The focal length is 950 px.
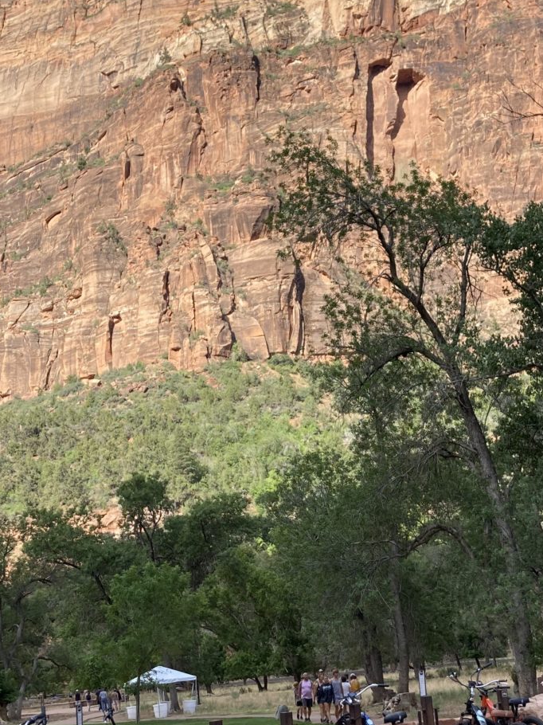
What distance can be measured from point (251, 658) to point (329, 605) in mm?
18757

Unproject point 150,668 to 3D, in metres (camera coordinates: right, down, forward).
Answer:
(-4.37, 10.99, 33.42)

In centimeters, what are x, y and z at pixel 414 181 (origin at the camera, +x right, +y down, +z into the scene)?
(304, -377, 2062)

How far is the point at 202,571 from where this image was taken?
55376 mm

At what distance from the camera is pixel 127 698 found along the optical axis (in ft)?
133

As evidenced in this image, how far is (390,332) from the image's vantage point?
2111 cm

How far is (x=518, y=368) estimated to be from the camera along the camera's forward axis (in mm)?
16379

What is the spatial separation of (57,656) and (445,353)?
40669 mm

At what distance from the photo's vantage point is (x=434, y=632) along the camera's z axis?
36.1 m

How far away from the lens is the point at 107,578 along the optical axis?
4986 cm

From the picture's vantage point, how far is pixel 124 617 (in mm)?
35757

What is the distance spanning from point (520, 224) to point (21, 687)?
35087mm

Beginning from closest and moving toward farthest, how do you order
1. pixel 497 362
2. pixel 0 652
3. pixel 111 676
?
pixel 497 362
pixel 111 676
pixel 0 652

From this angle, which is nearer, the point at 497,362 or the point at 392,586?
the point at 497,362

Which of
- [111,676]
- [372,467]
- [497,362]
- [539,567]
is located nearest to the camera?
[497,362]

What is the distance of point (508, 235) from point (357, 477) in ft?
36.5

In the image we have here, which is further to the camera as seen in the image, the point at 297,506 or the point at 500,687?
the point at 297,506

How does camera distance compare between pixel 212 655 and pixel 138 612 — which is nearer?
pixel 138 612

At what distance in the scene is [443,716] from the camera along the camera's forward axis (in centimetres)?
2032

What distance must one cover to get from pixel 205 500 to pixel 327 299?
3905cm

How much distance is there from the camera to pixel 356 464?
28877 mm

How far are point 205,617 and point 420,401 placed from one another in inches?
971

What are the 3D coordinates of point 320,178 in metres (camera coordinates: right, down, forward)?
(1.06, -3.82, 20.63)
